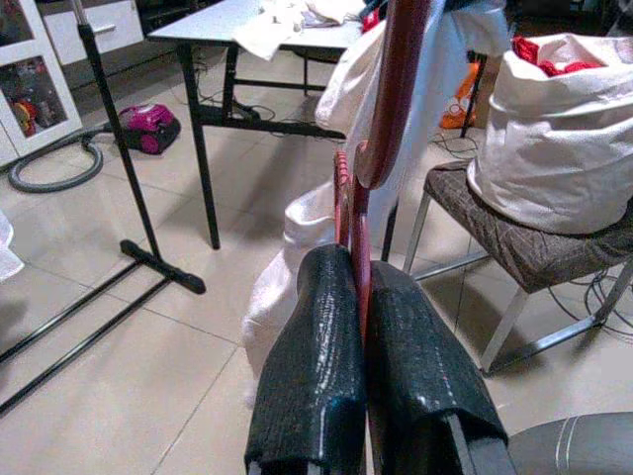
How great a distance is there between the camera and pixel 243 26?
954 mm

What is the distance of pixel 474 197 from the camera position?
0.976m

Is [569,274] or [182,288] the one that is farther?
[182,288]

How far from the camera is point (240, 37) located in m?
0.924

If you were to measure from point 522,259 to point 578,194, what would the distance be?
164 mm

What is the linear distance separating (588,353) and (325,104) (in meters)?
1.042

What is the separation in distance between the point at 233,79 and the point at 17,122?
1125 millimetres

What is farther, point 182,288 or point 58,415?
point 182,288

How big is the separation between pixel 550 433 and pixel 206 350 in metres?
0.833

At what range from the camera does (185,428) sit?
910 millimetres

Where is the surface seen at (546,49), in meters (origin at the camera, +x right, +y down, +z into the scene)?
(0.505, -0.417, 0.886)

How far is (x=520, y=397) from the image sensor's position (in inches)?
39.93

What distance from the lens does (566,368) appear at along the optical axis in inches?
42.46

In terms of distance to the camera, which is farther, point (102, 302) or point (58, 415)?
point (102, 302)

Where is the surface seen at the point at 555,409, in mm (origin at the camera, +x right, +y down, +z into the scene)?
(586, 427, 990)

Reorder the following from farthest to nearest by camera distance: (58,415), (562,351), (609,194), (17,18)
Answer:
1. (17,18)
2. (562,351)
3. (58,415)
4. (609,194)

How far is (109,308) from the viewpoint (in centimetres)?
115.3

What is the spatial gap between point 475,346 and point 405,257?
0.375 m

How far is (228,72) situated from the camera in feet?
3.534

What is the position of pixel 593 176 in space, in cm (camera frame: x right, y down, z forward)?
(50.7, -11.2, 73.6)

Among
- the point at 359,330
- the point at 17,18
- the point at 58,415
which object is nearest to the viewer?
the point at 359,330

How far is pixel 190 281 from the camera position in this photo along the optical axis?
120.2 cm

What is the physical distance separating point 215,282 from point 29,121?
1.166 m
